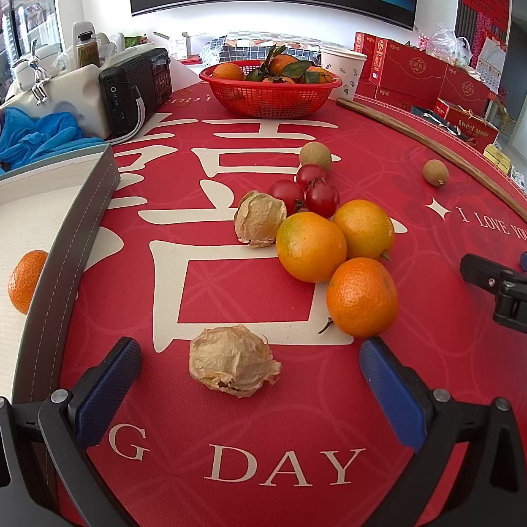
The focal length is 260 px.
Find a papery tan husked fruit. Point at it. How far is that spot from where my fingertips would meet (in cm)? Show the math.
Where the fingertips would meet: pixel (248, 334), depth ≈ 13.1 cm
Papery tan husked fruit: pixel (234, 360), depth ≈ 8.7 cm
Ahead = object depth - fingertip depth = 8.7 - 13.1 = -4.4 cm
Right of the fingertips ≈ -0.5 cm
Down from the fingertips ≈ -0.1 cm
Distance = sqrt(ahead^2 + right^2 + down^2) = sqrt((-4.4)^2 + (-0.5)^2 + (-0.1)^2) = 4.4 cm
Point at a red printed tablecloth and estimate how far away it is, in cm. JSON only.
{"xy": [256, 464], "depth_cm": 8.3}
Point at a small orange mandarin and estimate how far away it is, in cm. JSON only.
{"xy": [26, 280], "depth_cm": 9.5}
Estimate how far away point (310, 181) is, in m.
0.159
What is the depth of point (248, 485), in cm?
7.8
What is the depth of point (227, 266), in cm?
14.1
